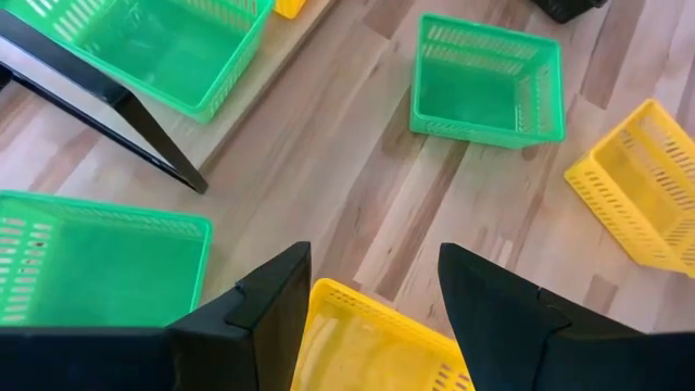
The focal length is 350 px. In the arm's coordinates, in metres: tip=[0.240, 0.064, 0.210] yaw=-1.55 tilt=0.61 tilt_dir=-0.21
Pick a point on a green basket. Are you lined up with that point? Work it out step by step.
Green basket: pixel (98, 261)
Where the gripper would land if lowered vertically: (329, 275)
Offset right in the picture ≈ -0.193 m
Offset up in the picture ≈ 0.012 m
Picture right, in the arm's axes = (cos(yaw), sin(yaw)) = (cos(-1.55), sin(-1.55)) = (0.021, -1.000)
Picture up, in the arm's axes = (-sin(yaw), cos(yaw)) = (1.000, 0.021)
Move = offset right × picture right + offset up × picture up = -0.193 × (0.021, -1.000) + 0.012 × (1.000, 0.021) = (0.008, 0.193) m
New position = tip + move = (0.240, 0.064) + (0.008, 0.193) = (0.248, 0.257) m
Distance to move = √(0.008² + 0.193²) = 0.193 m
Lined up (within 0.02 m)? 0.193 ≥ 0.02, so no
